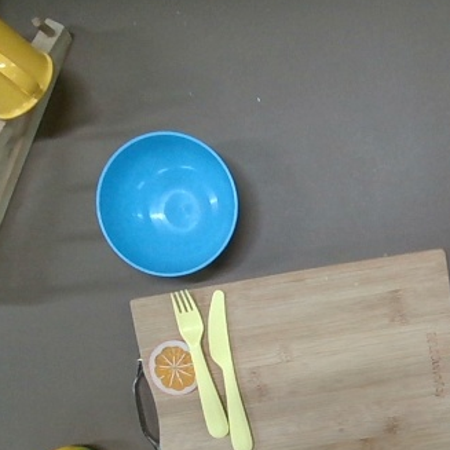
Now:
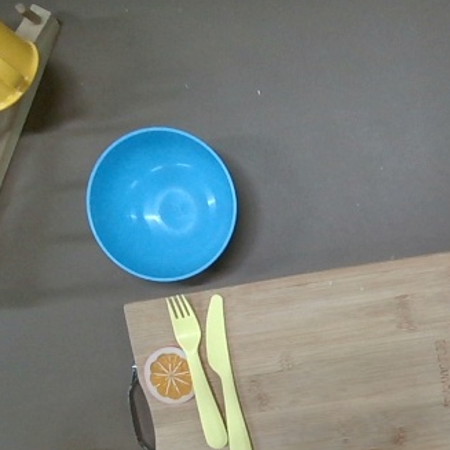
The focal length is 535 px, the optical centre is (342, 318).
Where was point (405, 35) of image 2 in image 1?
[396, 45]
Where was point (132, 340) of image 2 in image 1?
[138, 334]
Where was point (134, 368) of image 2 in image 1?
[139, 360]
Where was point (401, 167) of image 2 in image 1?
[393, 169]
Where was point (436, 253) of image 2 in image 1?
[427, 250]
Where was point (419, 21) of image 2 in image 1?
[409, 32]
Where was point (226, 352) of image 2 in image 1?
[227, 345]
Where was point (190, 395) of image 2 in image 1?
[193, 386]
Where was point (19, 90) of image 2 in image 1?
[35, 97]
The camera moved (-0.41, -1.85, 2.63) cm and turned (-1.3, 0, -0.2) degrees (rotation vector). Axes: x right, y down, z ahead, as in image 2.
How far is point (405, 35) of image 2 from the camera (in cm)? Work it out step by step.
Same point in image 1: (396, 45)
Lens distortion: small
Without the rotation = (396, 45) rotated by (1.3, 0, 0.2) degrees = (398, 30)
Shift in x = 398 - 405 = -7 px, too small to triangulate
Depth by eye ~ 49.8 cm
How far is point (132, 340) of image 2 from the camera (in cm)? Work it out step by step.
Same point in image 1: (138, 334)
Lens distortion: small
Without the rotation = (138, 334) rotated by (1.3, 0, 0.2) degrees = (138, 321)
Shift in y = 321 - 340 = -19 px
Pixels from centre = 321 - 318 = 3 px
Depth = (focal length * move down - pixels from centre * move ahead) / shift = (535 * (-1.85) - 3 * 2.63) / (-19) = (-989.75 - 7.89) / (-19) = -997.64 / (-19) = 52.5 cm
